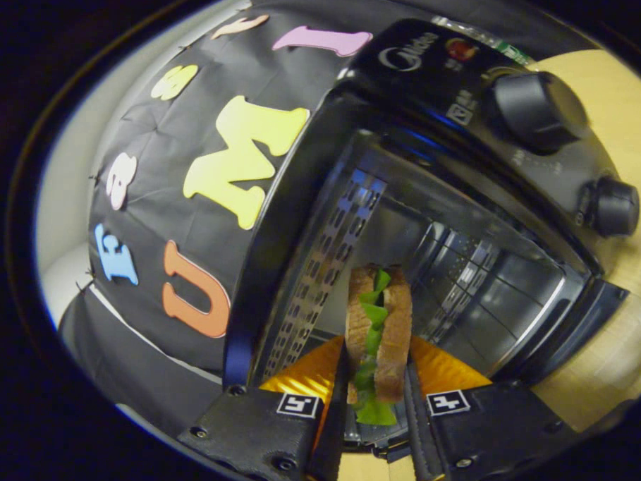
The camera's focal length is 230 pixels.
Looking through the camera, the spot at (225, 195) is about 23 in away.
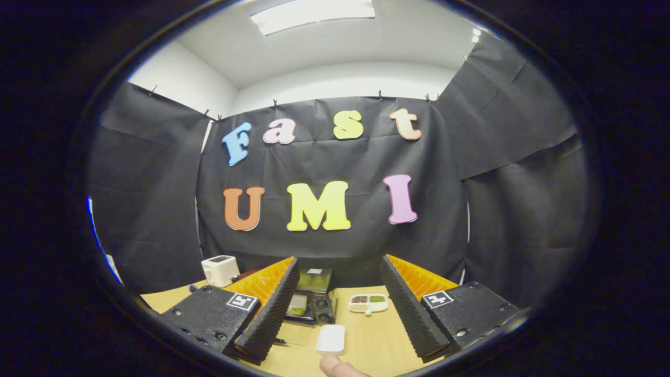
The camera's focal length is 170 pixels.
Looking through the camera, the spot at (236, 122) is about 43 in away.
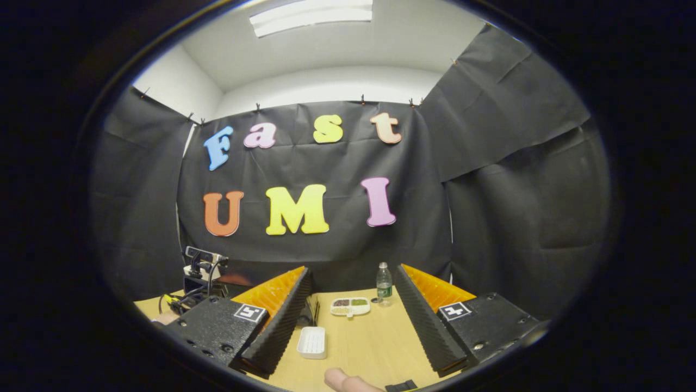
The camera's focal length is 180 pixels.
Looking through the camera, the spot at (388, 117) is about 46 in away.
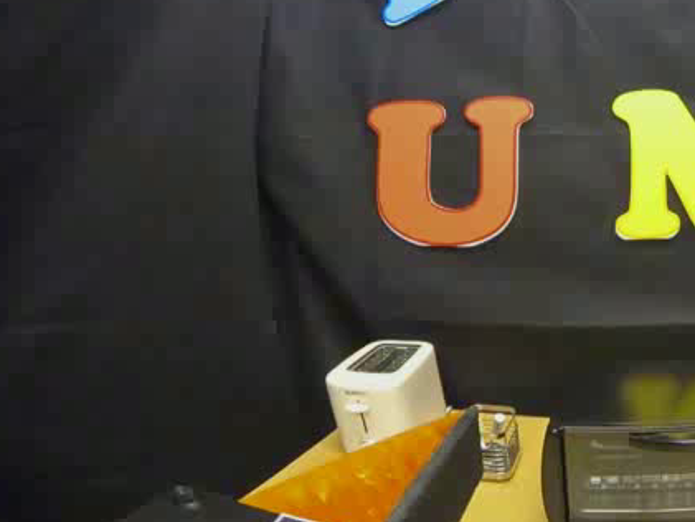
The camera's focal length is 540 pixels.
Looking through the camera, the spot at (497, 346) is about 34 in away.
